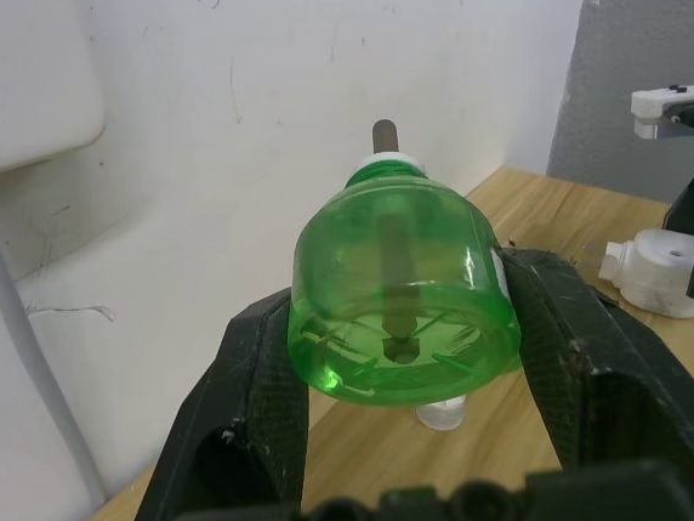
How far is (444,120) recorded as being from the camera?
43.6 centimetres

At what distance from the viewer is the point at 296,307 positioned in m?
0.085

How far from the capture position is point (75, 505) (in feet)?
0.815

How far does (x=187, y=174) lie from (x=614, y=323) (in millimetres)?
213

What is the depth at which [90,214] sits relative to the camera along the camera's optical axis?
201 mm

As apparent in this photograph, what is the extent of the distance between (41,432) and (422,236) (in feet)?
0.722

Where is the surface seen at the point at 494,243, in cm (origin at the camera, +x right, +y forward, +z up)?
(2.9, 9.4, 0.3)

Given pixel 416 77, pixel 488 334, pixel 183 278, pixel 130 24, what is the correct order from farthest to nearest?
pixel 416 77
pixel 183 278
pixel 130 24
pixel 488 334

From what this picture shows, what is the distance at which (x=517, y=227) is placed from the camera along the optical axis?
1.537 feet

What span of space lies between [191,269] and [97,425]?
0.091 meters

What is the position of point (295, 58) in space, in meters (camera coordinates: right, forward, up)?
(-0.029, 0.269, 0.113)

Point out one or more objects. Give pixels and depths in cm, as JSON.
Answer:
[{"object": "green bottle", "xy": [400, 288], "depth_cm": 7.8}]

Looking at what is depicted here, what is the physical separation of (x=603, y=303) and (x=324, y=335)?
4.6cm

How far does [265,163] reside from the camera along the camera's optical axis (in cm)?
28.0

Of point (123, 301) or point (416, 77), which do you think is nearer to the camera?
point (123, 301)

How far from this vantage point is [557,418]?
7.3 centimetres

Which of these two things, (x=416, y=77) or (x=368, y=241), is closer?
(x=368, y=241)

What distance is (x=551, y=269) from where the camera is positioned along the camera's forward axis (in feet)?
0.279
